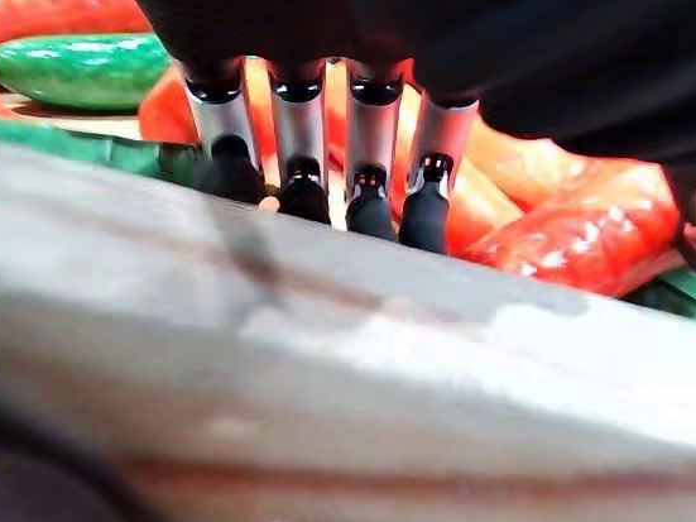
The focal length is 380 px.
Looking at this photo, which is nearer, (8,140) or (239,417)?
(239,417)

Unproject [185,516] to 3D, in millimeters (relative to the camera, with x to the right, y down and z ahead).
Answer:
(-21, 32, 47)

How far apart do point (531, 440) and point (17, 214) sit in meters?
0.077

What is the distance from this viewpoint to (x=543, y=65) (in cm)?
5.2

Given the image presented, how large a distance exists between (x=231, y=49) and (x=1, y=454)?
0.228 ft

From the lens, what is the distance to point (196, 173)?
0.365 ft

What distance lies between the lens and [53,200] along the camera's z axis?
0.189 ft

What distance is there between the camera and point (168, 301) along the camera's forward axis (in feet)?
0.158

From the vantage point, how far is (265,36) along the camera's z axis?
64 millimetres

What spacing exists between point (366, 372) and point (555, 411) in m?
0.025

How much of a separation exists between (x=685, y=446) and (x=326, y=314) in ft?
0.157

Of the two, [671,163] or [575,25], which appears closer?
[575,25]

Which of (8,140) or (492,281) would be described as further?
(8,140)

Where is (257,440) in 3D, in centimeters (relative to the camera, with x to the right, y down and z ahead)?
(-1.1, 2.2, 4.6)

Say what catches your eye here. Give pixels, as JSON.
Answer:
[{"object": "carrot", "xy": [575, 230]}]

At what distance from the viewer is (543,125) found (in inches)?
2.45

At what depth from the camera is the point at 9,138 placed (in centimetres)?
11.5

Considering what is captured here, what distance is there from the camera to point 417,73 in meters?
0.062
